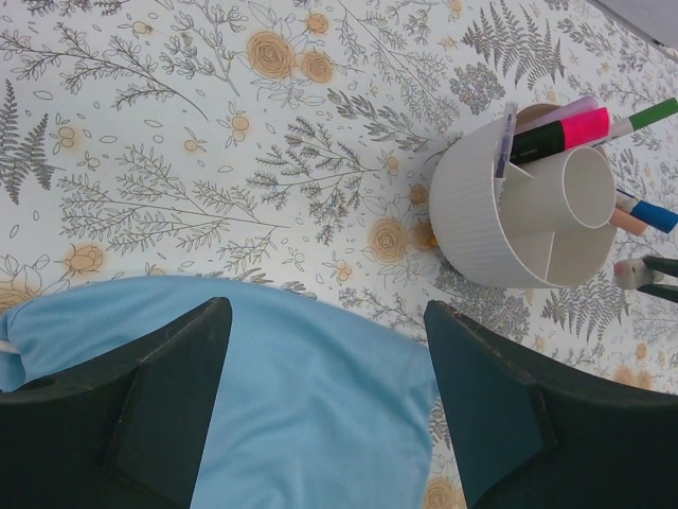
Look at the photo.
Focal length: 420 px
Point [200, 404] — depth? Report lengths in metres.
That's 0.118m.
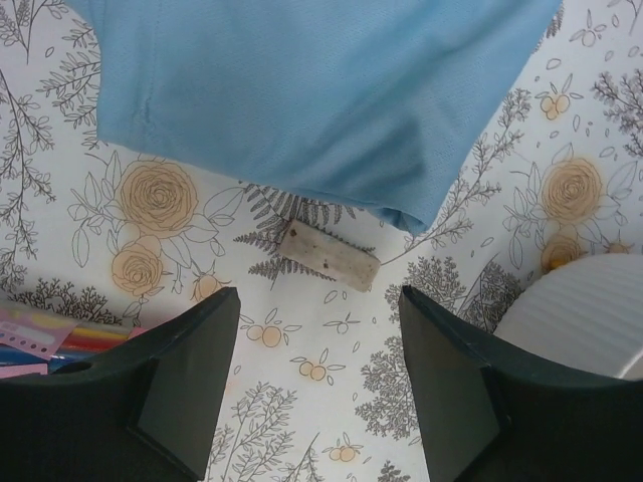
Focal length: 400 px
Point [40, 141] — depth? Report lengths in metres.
That's 0.194m.
